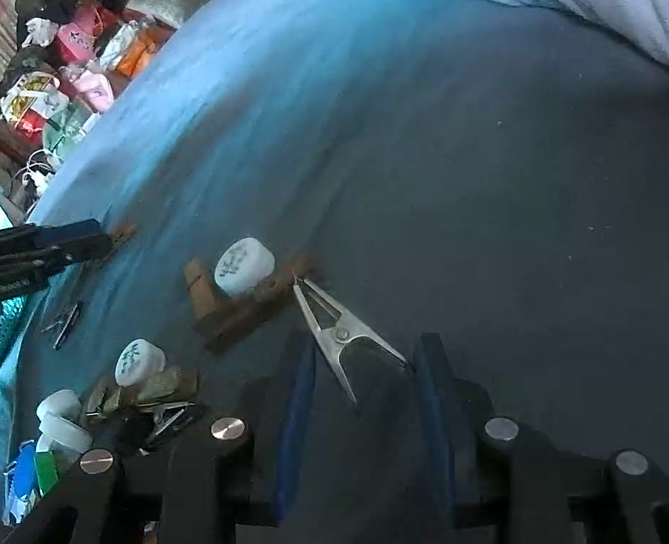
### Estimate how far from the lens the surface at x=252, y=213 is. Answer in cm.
Approximately 24cm.

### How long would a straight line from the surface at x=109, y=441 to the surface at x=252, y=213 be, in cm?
Around 14cm.

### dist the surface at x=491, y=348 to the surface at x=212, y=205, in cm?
About 21cm, straight-line.

